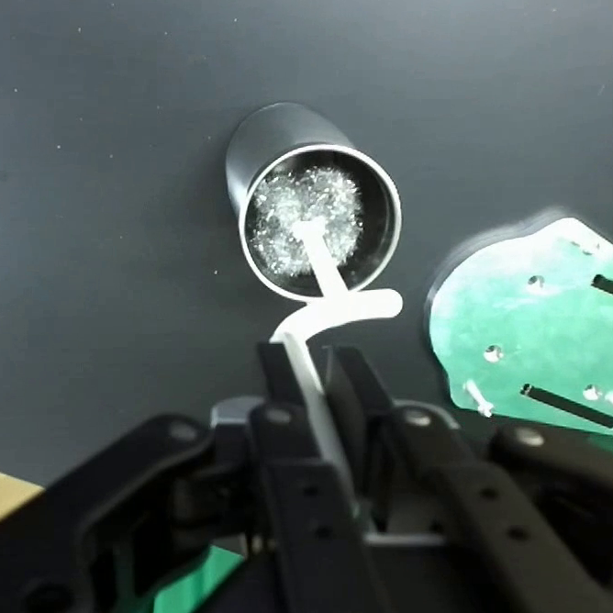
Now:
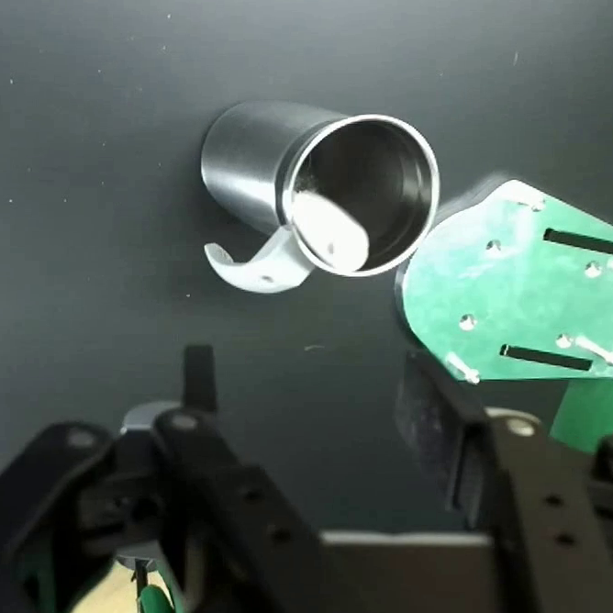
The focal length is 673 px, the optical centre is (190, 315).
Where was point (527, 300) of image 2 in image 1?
[560, 344]
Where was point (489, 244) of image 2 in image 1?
[532, 279]
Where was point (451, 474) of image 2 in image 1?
on the gripper
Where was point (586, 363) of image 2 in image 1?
[611, 421]
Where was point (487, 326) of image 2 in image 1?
[513, 362]
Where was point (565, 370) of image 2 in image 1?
[587, 422]
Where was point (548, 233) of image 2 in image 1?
[597, 279]
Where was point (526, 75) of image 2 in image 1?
[608, 111]
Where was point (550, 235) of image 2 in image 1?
[599, 282]
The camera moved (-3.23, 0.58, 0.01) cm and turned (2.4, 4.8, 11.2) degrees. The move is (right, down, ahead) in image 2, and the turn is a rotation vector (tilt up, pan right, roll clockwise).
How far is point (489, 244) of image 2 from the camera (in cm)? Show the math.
In image 1: (532, 279)
Lens distortion: small
With the camera's turn undone = (532, 279) rotated by (-2.4, -4.8, -11.2) degrees = (453, 250)
Disparity in x = 453 − 489 = -36 px
Pixels from centre = 453 − 190 = 263 px
Depth = (focal length × move right − pixels from centre × move ahead) / disparity = (673 × (-3.23) − 263 × 0.01) / (-36) = (-2173.79 − 2.63) / (-36) = -2176.42 / (-36) = 60.5 cm
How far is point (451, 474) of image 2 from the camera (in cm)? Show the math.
In image 1: it moves with the camera, so can't triangulate
Depth by eye ≈ 13.9 cm
